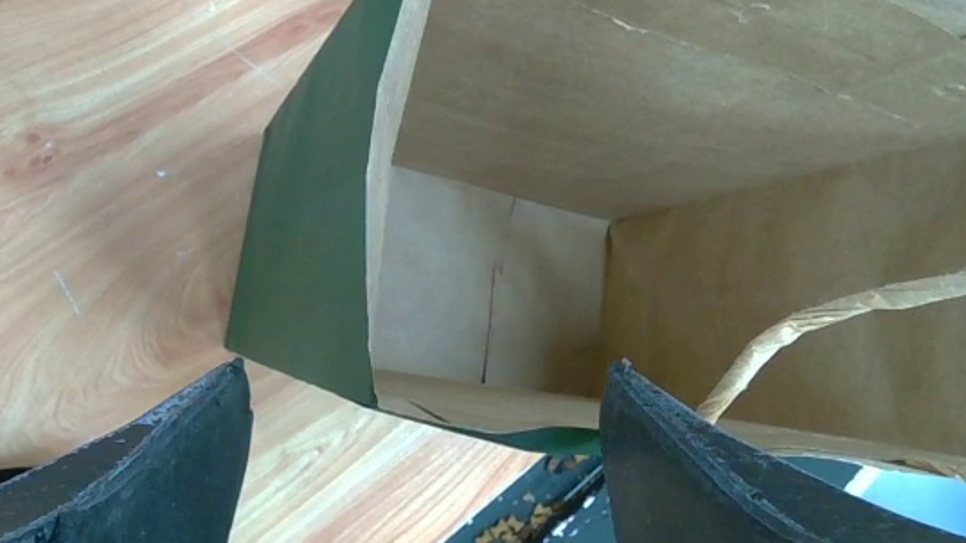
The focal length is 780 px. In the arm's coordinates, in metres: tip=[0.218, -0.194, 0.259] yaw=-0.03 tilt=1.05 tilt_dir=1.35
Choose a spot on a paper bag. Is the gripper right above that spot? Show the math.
Paper bag: pixel (637, 135)
Spot straight below the gripper: (260, 383)
Gap right in the image ~ 0.126 m
Gap up in the image ~ 0.100 m
Image right, in the arm's axes = (cos(yaw), sin(yaw)) = (cos(-0.03), sin(-0.03)) = (1.000, -0.030)
Image up, in the arm's axes = (-sin(yaw), cos(yaw)) = (0.030, 1.000)
Move = gap right * image right + gap up * image up = 0.126 * (1.000, -0.030) + 0.100 * (0.030, 1.000) = (0.129, 0.096) m
New position = tip + move = (0.218, -0.194) + (0.129, 0.096) = (0.347, -0.098) m
Length of the move = sqrt(0.129**2 + 0.096**2) = 0.161 m
Lined up (within 0.02 m)? 0.161 >= 0.02, so no
